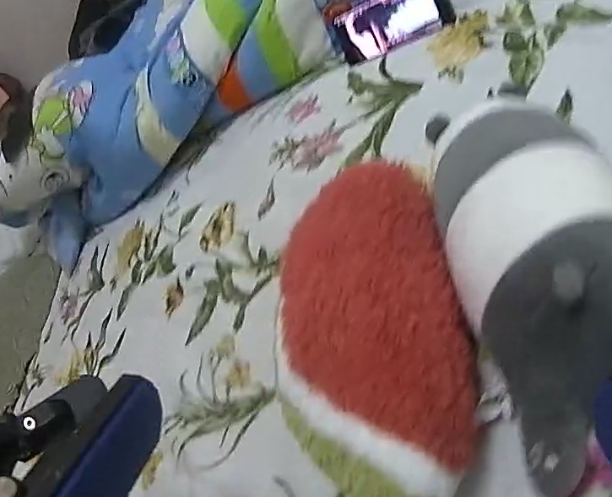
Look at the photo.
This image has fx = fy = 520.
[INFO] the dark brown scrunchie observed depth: dark brown scrunchie not found
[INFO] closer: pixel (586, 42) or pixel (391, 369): pixel (391, 369)
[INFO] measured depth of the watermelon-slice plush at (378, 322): 27 centimetres
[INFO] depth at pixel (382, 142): 52 centimetres
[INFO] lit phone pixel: (391, 18)
